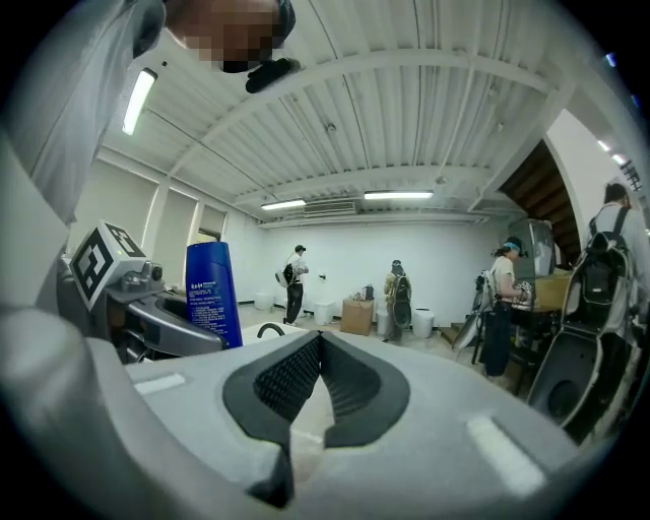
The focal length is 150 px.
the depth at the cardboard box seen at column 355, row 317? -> approx. 9.2 ft
